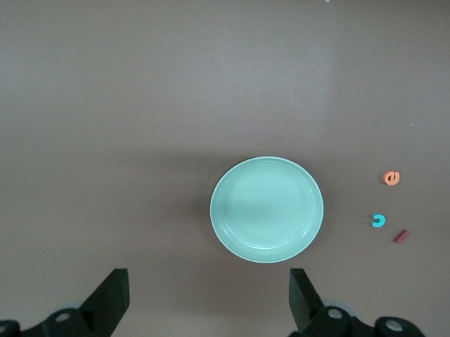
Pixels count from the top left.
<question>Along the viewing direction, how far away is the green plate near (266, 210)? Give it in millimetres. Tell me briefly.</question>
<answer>About 498 mm from the camera.</answer>
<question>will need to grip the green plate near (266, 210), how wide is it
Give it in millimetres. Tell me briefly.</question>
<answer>Roughly 196 mm.</answer>
